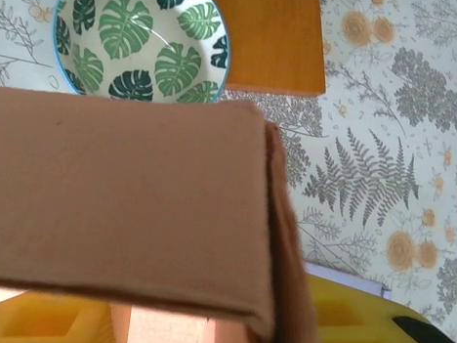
(1) A hand reaching in from which edge of the photo is more likely to knock the paper box @ <148, 204>, right or left?
Solution: left
(2) Suppose someone pokes the leaf-patterned bowl @ <140, 33> so it slides right in the picture; does it go away from the centre or toward the centre of the frame?
Solution: toward the centre
